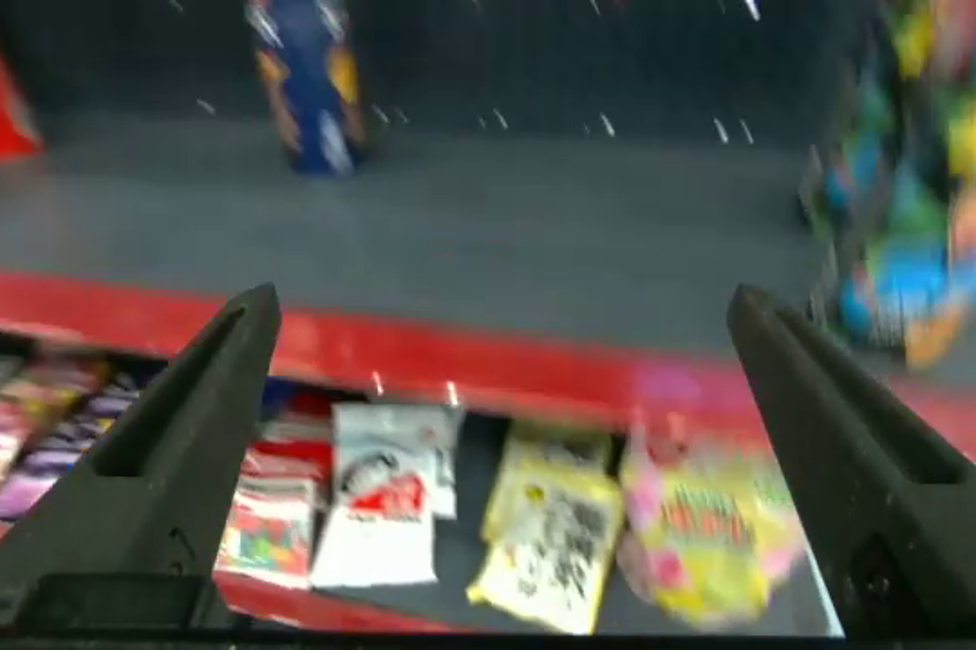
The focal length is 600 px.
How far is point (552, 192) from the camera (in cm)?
48.2
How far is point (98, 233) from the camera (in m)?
0.461
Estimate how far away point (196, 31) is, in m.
0.600
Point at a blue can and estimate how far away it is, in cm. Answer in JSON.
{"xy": [306, 62], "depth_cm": 44.5}
